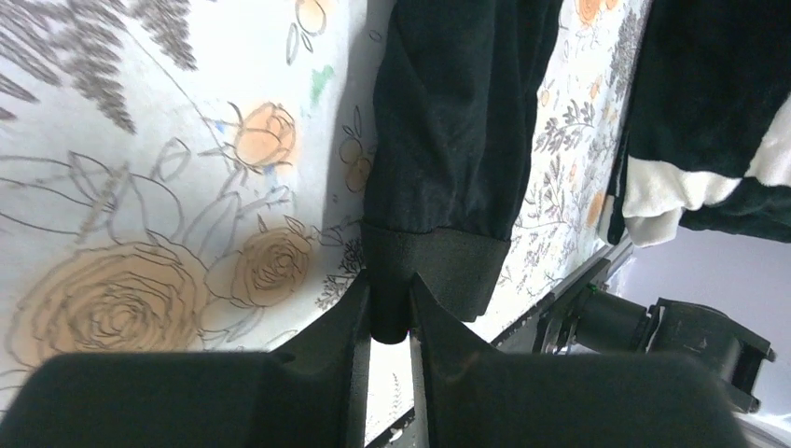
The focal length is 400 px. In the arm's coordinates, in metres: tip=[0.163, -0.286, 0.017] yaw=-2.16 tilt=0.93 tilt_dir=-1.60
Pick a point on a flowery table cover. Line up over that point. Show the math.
Flowery table cover: at (187, 133)
Going straight down, the gripper lands at: (365, 266)
Gap right in the image ~ -0.056 m
Gap up in the image ~ 0.061 m
Image right, in the arm's axes = (cos(yaw), sin(yaw)) = (cos(-2.16), sin(-2.16)) = (-0.556, -0.831)
Image up, in the arm's axes = (-sin(yaw), cos(yaw)) = (0.831, -0.556)
Move = gap right * image right + gap up * image up = -0.056 * (-0.556, -0.831) + 0.061 * (0.831, -0.556) = (0.082, 0.013) m
New position = tip + move = (0.163, -0.286) + (0.082, 0.013) = (0.245, -0.273) m
Length of the move = sqrt(0.082**2 + 0.013**2) = 0.083 m
Lined up before moving (within 0.02 m)? 0.083 >= 0.02, so no
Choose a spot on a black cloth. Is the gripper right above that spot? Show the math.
Black cloth: at (468, 51)
Going straight down, the gripper lands at: (365, 266)
Gap right in the image ~ 0.028 m
Gap up in the image ~ 0.077 m
Image right, in the arm's axes = (cos(yaw), sin(yaw)) = (cos(-2.16), sin(-2.16)) = (-0.556, -0.831)
Image up, in the arm's axes = (-sin(yaw), cos(yaw)) = (0.831, -0.556)
Move = gap right * image right + gap up * image up = 0.028 * (-0.556, -0.831) + 0.077 * (0.831, -0.556) = (0.048, -0.066) m
New position = tip + move = (0.163, -0.286) + (0.048, -0.066) = (0.211, -0.352) m
Length of the move = sqrt(0.048**2 + (-0.066)**2) = 0.082 m
Lined up (within 0.02 m)? 0.082 >= 0.02, so no
